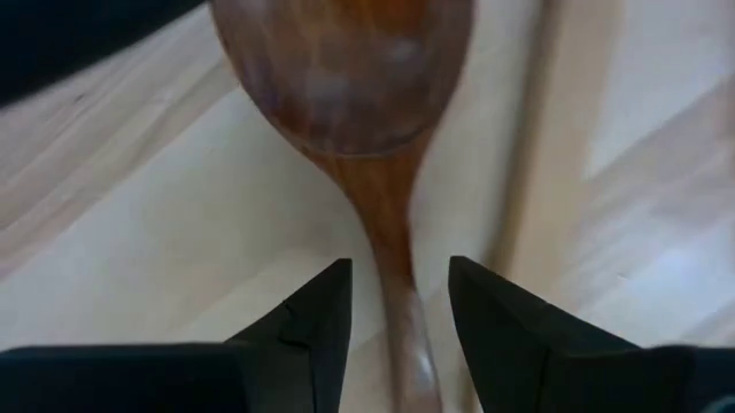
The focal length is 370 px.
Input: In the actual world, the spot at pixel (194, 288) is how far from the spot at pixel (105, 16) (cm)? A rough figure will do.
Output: Best guess: 7 cm.
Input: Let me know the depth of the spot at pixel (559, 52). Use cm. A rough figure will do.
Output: About 10 cm from the camera.
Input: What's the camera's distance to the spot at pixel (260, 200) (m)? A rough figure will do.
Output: Roughly 0.11 m from the viewpoint.
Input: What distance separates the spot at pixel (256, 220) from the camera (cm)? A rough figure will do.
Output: Its depth is about 11 cm.
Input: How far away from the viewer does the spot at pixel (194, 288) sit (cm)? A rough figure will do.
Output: Depth: 11 cm.
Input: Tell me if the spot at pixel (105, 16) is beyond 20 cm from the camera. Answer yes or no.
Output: no
